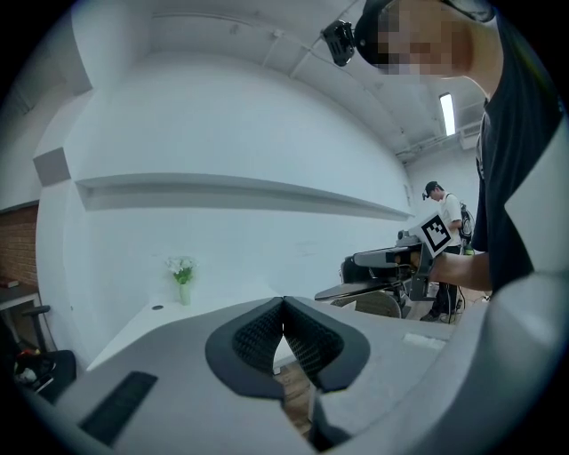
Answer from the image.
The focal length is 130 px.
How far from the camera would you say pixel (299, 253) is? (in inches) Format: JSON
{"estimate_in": 42.5}
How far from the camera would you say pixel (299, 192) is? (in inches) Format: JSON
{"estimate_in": 42.3}
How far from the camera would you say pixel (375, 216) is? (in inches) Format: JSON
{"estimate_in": 71.1}
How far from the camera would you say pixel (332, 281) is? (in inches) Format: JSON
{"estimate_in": 49.1}
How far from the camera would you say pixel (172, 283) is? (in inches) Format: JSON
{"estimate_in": 25.1}
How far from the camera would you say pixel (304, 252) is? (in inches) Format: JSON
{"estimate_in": 43.5}
